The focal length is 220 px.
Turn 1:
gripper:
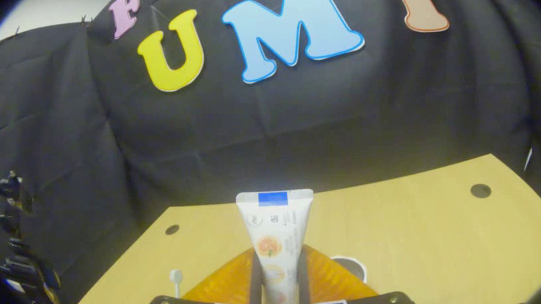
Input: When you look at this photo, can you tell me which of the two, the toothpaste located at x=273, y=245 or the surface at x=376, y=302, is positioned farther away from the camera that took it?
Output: toothpaste located at x=273, y=245
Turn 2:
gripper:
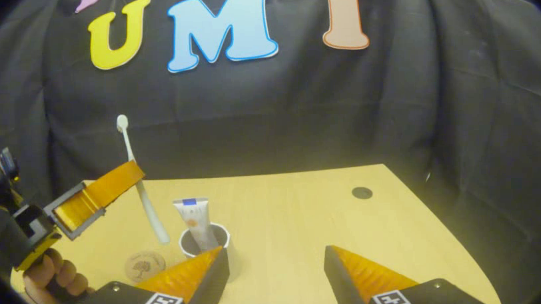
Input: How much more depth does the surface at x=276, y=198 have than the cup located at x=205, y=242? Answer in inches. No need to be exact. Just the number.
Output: 9
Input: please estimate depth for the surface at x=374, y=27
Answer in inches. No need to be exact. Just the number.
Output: 19
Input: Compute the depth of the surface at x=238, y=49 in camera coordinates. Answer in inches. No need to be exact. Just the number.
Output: 21
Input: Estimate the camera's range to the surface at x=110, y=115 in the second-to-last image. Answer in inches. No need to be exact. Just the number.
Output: 32
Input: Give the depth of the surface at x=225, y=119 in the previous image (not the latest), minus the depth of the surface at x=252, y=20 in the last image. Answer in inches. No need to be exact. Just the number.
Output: 5
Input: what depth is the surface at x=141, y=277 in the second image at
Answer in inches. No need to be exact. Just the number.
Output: 10
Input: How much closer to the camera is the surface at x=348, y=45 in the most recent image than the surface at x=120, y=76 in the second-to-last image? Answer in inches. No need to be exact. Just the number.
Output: 8
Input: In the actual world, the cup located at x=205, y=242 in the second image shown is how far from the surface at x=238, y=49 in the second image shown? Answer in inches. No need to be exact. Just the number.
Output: 21
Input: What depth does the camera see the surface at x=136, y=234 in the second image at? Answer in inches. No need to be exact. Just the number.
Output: 15
